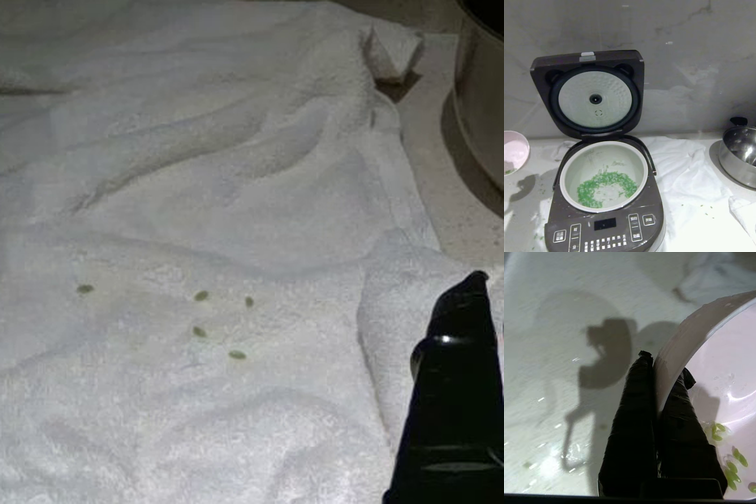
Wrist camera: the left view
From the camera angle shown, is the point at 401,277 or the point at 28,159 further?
the point at 28,159

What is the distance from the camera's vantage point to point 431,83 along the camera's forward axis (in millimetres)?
603

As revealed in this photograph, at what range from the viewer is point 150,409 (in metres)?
0.394

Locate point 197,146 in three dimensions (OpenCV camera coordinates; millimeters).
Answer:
(-31, -63, 552)

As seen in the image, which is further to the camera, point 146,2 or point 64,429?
point 146,2

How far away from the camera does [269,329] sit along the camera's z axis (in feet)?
1.386

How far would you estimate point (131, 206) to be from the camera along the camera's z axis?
0.516 meters

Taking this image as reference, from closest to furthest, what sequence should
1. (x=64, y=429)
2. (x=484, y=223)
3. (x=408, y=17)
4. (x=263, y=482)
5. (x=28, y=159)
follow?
(x=263, y=482) < (x=64, y=429) < (x=484, y=223) < (x=28, y=159) < (x=408, y=17)

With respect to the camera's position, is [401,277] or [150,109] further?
[150,109]

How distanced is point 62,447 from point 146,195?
0.183 meters

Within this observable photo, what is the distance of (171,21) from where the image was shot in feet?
2.151

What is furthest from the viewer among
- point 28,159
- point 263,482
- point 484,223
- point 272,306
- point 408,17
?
point 408,17

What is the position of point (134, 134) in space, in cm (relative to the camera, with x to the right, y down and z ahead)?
(-6.8, -7.0, 55.6)

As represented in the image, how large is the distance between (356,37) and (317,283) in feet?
0.788

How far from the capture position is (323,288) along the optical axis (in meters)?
0.439

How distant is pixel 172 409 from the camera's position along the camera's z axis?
392 millimetres

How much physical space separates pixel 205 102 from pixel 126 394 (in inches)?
9.40

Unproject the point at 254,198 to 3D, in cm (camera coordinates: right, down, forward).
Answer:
(0.3, -3.0, 51.5)

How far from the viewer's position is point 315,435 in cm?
36.6

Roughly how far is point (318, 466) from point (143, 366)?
0.345ft

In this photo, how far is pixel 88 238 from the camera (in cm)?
49.5

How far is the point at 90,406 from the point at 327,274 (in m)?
0.133

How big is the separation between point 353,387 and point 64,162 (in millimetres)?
243
